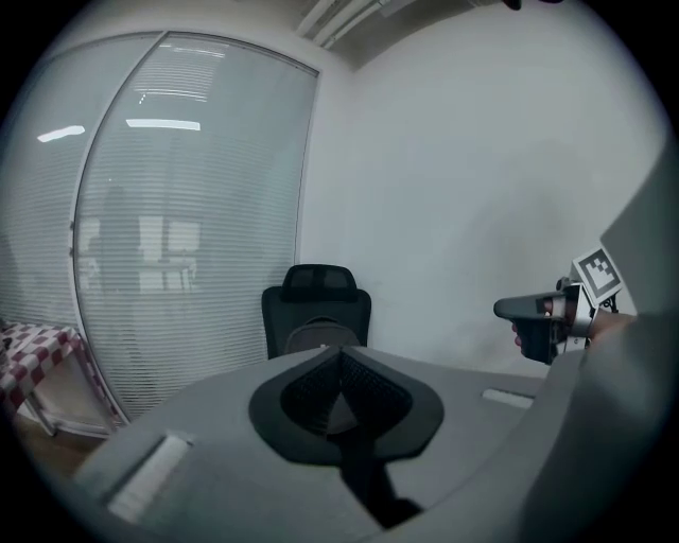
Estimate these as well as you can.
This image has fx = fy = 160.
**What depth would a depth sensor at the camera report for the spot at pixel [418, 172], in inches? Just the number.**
23.6

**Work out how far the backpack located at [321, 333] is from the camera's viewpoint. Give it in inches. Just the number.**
25.2

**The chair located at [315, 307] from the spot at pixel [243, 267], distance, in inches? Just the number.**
15.1

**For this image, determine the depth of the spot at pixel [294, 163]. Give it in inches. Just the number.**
29.2

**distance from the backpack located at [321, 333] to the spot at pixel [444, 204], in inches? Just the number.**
28.4

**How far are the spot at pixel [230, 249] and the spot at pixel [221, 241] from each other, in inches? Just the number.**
2.2

